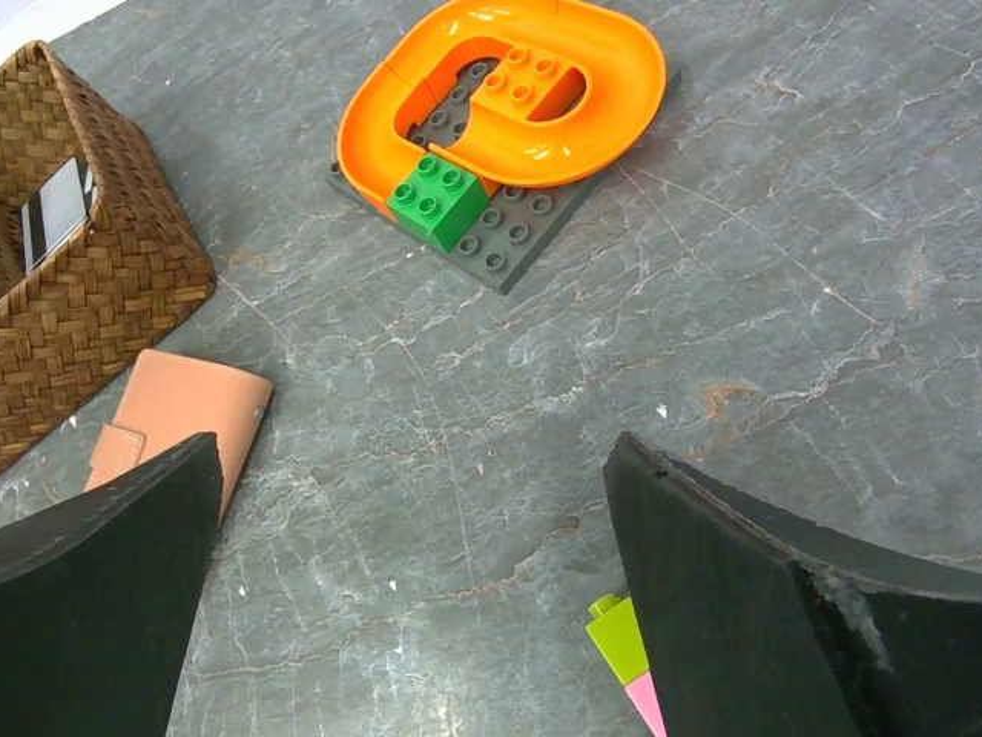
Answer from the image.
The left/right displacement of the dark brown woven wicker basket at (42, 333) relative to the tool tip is 18 cm left.
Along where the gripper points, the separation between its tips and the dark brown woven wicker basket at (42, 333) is 14 cm.
